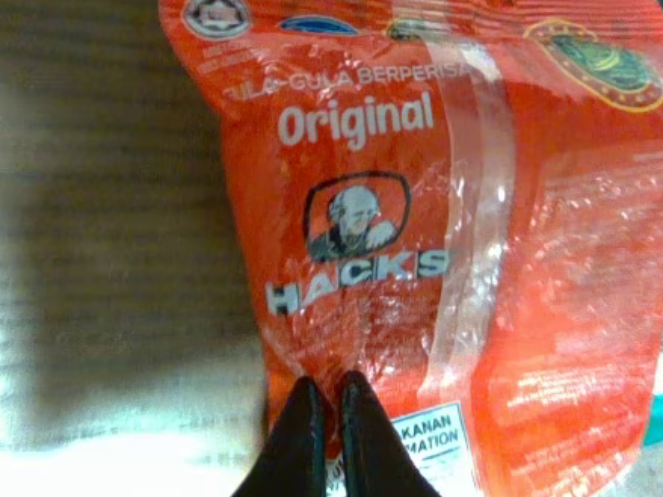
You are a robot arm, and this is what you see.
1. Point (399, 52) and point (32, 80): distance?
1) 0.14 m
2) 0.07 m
2) 0.07 m
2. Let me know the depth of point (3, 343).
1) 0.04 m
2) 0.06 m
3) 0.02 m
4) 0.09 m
4) 0.09 m
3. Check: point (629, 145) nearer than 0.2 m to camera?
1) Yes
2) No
1) Yes
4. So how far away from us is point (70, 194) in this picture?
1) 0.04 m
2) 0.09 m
2) 0.09 m
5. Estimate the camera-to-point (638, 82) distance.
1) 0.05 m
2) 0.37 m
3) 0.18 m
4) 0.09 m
4) 0.09 m
